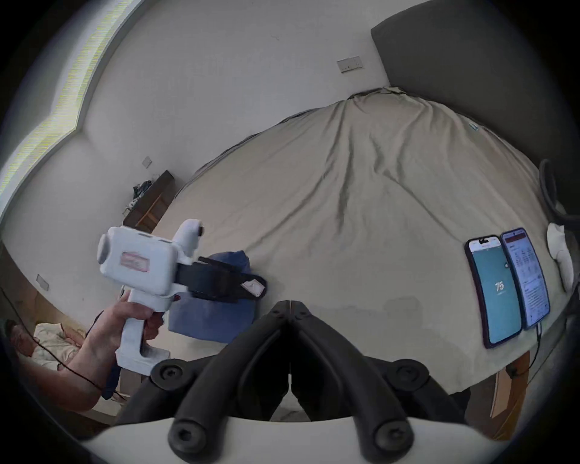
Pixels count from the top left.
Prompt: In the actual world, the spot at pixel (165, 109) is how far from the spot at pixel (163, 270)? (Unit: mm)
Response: 1766 mm.

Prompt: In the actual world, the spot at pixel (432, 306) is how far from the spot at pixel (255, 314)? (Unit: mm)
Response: 273 mm.

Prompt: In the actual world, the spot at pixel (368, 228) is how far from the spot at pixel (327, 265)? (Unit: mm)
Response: 97 mm.

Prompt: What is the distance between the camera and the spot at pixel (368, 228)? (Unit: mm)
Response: 277 mm.

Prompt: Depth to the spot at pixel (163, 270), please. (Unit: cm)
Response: 13.9 cm.

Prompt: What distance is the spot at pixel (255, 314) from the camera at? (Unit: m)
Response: 0.272 m.

